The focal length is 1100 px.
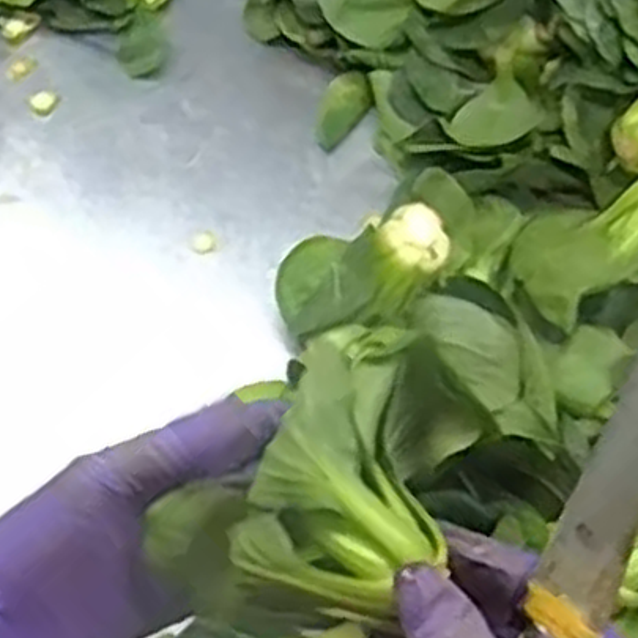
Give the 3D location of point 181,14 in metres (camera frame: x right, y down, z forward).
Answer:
(-0.093, -0.205, 0.748)

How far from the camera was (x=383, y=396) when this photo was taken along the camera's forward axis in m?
0.37

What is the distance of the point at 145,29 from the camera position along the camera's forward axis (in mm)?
731

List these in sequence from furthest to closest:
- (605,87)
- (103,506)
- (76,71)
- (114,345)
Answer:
(76,71) > (114,345) > (605,87) > (103,506)

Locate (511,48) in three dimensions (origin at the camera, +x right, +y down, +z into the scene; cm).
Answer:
(11.1, -15.7, 65.1)

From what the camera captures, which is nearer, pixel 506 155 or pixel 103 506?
pixel 103 506

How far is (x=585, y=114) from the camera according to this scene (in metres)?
0.61

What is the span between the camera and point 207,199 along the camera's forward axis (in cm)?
69.0

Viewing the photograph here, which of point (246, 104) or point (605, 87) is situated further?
point (246, 104)

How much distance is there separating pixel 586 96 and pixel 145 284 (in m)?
0.27

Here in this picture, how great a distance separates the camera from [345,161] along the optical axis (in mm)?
704

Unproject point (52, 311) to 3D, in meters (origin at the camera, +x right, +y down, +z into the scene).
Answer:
(-0.160, -0.005, 0.655)

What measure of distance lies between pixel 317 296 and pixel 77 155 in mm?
191

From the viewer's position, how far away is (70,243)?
0.67 metres

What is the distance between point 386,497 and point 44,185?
40.4 centimetres

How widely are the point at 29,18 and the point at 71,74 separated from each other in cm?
5.3

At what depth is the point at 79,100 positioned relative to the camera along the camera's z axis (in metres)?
0.71

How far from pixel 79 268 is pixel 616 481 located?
423mm

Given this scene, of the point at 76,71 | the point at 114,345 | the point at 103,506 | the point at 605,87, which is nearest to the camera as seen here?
the point at 103,506

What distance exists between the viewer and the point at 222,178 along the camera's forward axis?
0.70m

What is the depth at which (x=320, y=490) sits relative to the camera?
35.3 cm

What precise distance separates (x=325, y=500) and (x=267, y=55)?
45.6 cm

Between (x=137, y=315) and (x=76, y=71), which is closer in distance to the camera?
(x=137, y=315)
